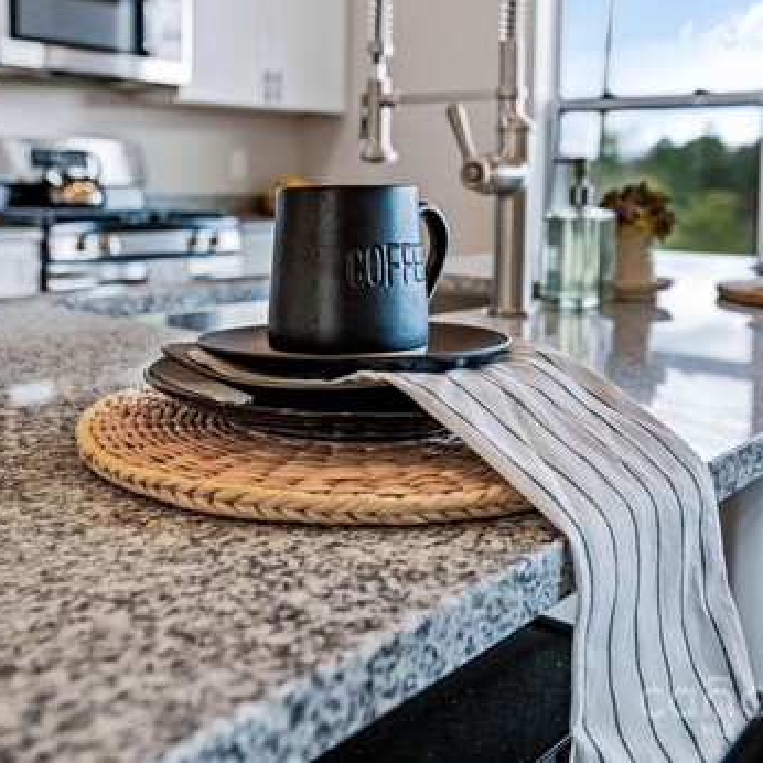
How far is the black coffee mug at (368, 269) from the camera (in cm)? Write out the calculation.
Edges: (271, 270), (443, 269)
Actual span ≈ 11.0 cm
Span in the image = √((443 - 271)² + (270 - 269)²) = 172 px
Focal length ≈ 970 px
Depth = focal length · actual span / span in the image = 970 · 11.0 / 172 = 62.0 cm
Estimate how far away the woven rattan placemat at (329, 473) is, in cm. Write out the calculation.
Edges: (73, 433), (531, 510)
Actual span ≈ 25.4 cm
Span in the image = √((531 - 73)² + (510 - 433)²) = 464 px
Depth = focal length · actual span / span in the image = 970 · 25.4 / 464 = 53.1 cm
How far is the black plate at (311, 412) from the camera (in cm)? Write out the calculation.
Edges: (145, 376), (446, 434)
Actual span ≈ 18.7 cm
Span in the image = √((446 - 145)² + (434 - 376)²) = 307 px
Depth = focal length · actual span / span in the image = 970 · 18.7 / 307 = 59.1 cm
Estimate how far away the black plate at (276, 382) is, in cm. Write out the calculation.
Edges: (171, 343), (387, 386)
Actual span ≈ 13.7 cm
Span in the image = √((387 - 171)² + (386 - 343)²) = 220 px
Depth = focal length · actual span / span in the image = 970 · 13.7 / 220 = 60.4 cm
